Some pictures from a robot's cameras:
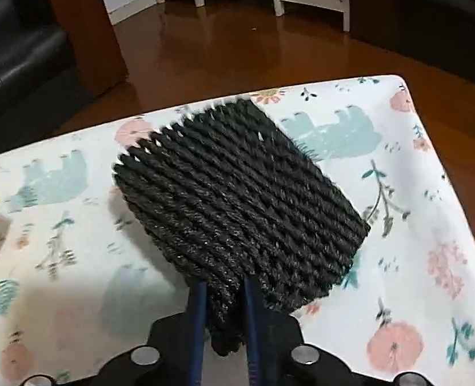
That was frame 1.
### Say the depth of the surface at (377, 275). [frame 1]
roughly 5.5 inches

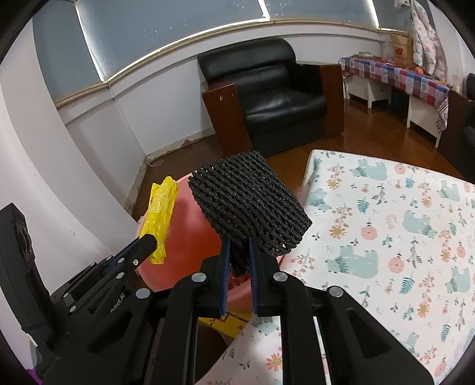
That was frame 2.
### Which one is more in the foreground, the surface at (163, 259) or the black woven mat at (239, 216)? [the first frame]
the black woven mat at (239, 216)

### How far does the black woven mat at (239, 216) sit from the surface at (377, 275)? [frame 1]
roughly 2.6 inches

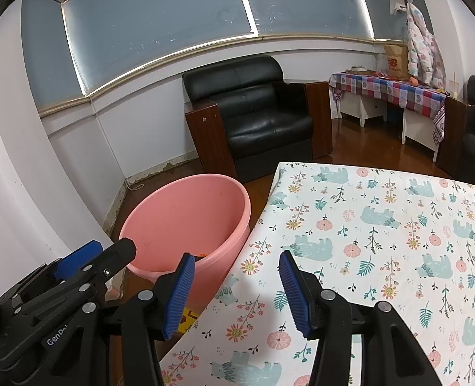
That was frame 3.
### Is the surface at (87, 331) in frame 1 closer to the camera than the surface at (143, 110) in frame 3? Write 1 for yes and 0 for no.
1

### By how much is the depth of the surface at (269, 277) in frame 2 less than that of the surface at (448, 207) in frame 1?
2.7 inches

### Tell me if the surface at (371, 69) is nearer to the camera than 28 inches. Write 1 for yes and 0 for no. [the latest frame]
0

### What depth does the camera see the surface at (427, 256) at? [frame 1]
roughly 5.4 inches

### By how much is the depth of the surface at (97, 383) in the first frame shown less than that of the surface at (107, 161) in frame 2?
40.5 inches

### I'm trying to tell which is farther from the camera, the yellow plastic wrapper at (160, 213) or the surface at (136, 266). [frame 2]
the yellow plastic wrapper at (160, 213)

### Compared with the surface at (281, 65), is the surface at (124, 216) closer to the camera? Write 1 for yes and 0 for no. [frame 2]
1

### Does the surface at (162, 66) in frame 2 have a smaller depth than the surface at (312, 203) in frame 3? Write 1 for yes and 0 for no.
0

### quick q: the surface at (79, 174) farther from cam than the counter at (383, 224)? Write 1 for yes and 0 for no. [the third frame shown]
1

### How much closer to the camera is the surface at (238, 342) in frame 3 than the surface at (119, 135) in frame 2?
44.6 inches

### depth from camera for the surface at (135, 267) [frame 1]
roughly 6.3 inches

